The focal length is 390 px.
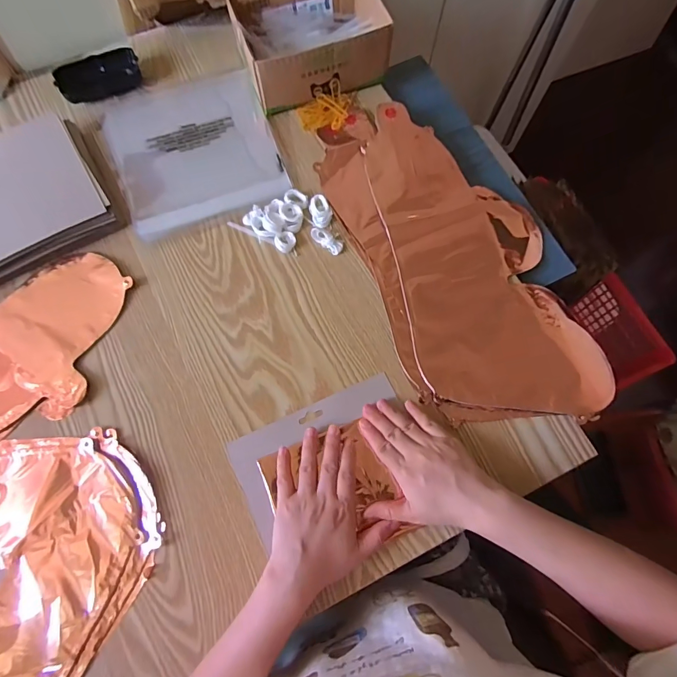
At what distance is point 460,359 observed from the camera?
1.482 ft

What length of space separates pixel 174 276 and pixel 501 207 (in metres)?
0.426

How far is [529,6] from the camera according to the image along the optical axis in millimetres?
912

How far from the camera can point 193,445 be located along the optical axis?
1.366ft

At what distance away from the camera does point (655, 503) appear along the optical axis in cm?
69.8

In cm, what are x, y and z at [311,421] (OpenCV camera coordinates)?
(-3.0, 9.4, 42.5)

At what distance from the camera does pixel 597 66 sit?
185.9 centimetres

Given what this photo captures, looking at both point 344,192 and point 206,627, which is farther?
point 344,192

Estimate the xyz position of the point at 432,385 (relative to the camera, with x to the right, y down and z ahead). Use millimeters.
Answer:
(104, 56, 437)

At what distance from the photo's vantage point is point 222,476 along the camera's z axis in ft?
1.332

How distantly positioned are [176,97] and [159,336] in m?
0.356

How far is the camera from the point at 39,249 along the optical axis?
47.0cm

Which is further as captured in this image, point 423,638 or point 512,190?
point 512,190

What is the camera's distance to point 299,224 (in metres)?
0.503

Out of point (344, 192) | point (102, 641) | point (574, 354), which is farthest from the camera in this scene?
point (344, 192)

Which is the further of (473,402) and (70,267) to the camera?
(70,267)

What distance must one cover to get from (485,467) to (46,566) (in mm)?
463

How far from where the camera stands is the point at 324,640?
37.2cm

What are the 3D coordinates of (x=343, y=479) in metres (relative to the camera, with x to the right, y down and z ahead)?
(0.004, 0.146, 0.386)

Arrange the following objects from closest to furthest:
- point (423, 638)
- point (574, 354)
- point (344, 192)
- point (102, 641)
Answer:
point (423, 638), point (102, 641), point (574, 354), point (344, 192)

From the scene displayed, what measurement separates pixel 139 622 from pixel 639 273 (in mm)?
2313

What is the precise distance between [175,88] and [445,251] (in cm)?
44.9

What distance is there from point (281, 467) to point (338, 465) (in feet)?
0.195
